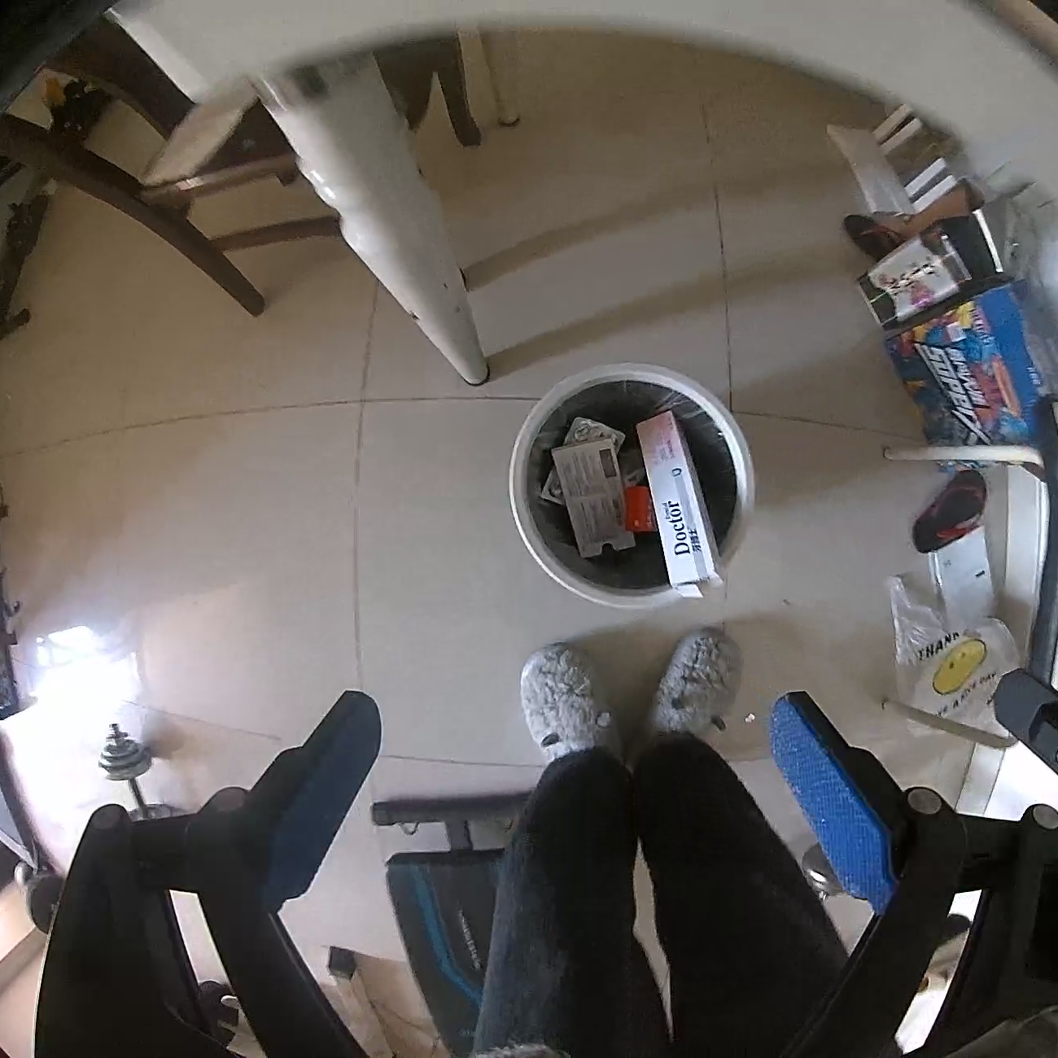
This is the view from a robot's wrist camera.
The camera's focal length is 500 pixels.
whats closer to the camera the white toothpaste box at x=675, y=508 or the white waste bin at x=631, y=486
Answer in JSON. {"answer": "white toothpaste box"}
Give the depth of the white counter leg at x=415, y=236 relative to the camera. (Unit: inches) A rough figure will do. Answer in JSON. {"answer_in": 12}
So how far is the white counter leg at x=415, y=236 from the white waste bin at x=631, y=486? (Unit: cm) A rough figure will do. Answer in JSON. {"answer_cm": 38}
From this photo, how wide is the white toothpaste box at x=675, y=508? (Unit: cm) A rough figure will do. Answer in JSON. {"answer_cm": 5}
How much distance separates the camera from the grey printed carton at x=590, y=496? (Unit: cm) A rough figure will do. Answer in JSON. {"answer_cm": 60}
